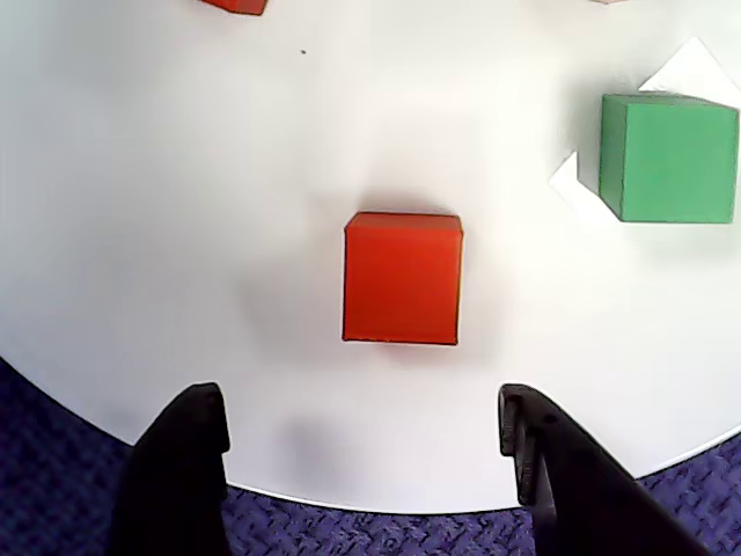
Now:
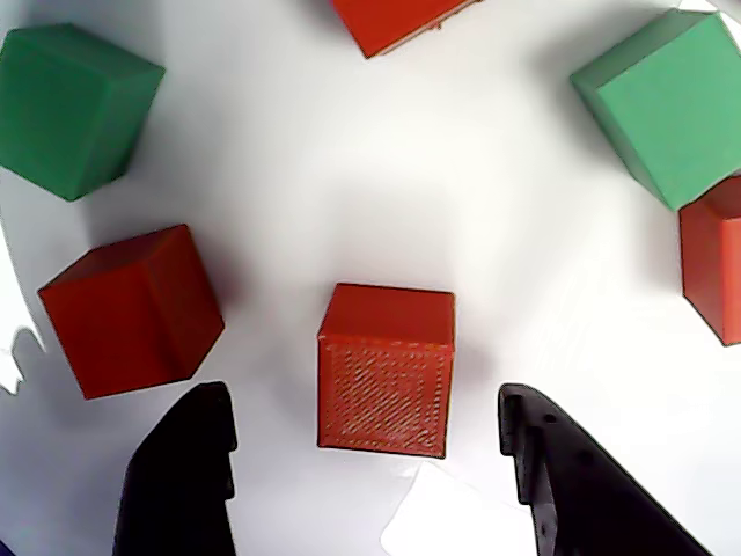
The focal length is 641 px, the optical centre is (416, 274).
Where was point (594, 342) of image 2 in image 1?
[420, 56]
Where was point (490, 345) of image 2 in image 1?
[331, 31]
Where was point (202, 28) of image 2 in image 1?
out of view
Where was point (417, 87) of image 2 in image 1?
out of view
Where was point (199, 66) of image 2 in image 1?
out of view
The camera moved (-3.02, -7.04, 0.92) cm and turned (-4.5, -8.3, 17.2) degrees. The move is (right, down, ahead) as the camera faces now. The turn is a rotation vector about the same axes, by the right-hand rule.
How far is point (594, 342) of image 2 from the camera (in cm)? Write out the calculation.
Same point in image 1: (420, 56)
Lens distortion: too large to triangulate
Depth ≈ 11.6 cm
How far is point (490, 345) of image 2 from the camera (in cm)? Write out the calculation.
Same point in image 1: (331, 31)
Lens distortion: too large to triangulate
Depth ≈ 11.7 cm
